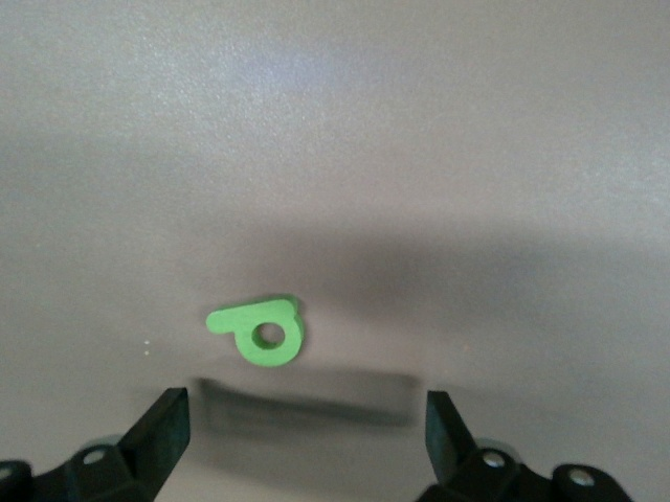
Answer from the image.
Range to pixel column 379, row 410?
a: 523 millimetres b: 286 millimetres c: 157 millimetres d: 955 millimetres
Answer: c
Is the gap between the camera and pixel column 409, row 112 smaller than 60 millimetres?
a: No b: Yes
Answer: a
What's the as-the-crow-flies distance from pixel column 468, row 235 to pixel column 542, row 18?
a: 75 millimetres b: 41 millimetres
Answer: a
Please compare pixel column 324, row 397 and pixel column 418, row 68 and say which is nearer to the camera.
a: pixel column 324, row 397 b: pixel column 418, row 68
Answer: b
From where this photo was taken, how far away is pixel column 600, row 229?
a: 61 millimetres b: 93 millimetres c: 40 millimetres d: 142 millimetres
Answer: d
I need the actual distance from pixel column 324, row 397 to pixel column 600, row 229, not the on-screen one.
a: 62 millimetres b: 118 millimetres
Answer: b
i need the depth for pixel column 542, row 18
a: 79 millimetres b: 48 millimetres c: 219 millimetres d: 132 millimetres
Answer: d
